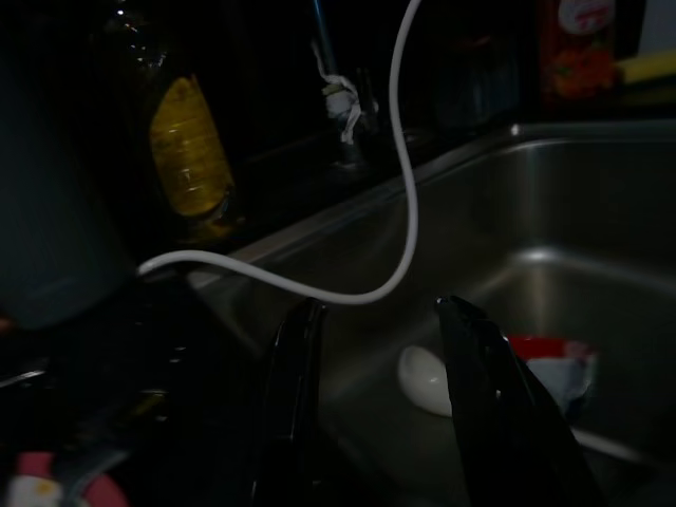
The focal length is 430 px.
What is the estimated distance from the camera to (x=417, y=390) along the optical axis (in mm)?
444

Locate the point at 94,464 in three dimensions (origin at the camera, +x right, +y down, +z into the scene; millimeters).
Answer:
(-100, 88, 178)

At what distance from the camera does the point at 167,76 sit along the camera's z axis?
395 millimetres

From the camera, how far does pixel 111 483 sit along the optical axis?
0.170 meters

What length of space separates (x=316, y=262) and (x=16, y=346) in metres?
0.269

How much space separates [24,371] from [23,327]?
0.248ft

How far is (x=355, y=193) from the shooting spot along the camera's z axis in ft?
1.636

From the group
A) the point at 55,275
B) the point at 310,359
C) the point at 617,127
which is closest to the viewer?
the point at 310,359

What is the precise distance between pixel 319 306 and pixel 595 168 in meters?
0.543

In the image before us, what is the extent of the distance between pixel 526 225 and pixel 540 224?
0.018m

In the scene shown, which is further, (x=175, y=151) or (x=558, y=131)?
(x=558, y=131)

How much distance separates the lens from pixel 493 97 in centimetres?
61.2

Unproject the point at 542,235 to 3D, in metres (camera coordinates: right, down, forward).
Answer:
(0.289, -0.025, 0.597)

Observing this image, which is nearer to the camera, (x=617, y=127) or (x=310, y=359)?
(x=310, y=359)

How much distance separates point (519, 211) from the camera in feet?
1.949

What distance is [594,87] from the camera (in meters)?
0.568

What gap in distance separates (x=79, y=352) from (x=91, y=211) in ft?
0.384

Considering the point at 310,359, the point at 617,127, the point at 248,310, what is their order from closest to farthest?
the point at 310,359, the point at 248,310, the point at 617,127

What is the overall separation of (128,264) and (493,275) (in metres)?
0.463

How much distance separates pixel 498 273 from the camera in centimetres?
60.4

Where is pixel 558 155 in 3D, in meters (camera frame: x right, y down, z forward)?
(0.289, -0.127, 0.553)

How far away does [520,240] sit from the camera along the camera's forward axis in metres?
0.607

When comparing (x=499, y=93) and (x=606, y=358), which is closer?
(x=606, y=358)
